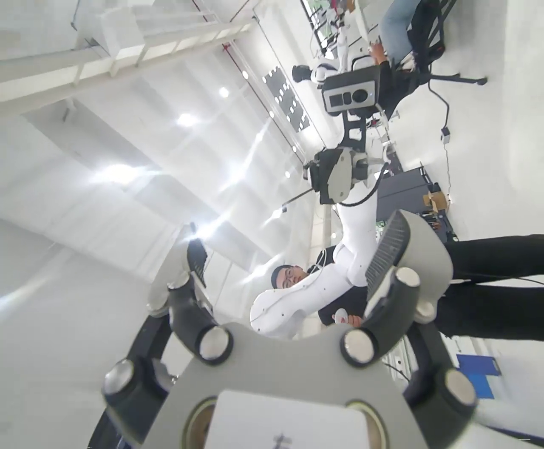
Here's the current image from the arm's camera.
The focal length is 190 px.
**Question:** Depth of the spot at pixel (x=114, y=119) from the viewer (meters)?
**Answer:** 3.414 m

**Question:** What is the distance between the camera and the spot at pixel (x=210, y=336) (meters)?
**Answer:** 0.060 m

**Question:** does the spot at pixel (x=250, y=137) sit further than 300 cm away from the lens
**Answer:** yes

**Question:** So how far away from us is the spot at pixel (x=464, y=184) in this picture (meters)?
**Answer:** 2.641 m

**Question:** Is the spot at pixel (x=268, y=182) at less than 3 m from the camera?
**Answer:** no

